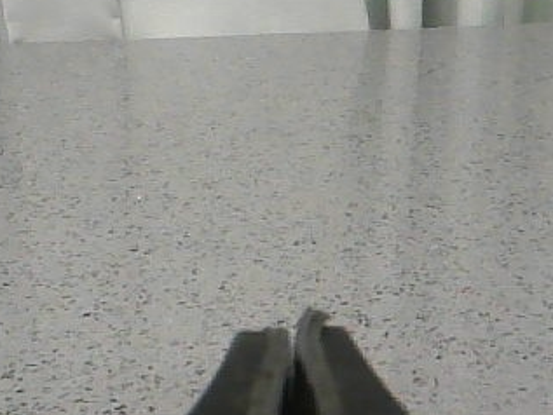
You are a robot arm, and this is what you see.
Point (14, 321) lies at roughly 11.7 in from the camera.
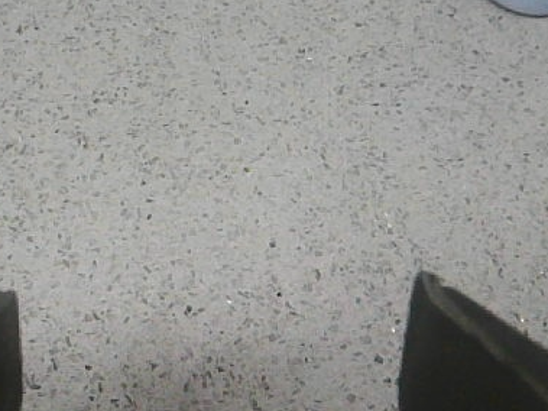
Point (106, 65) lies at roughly 11.5 in from the camera.
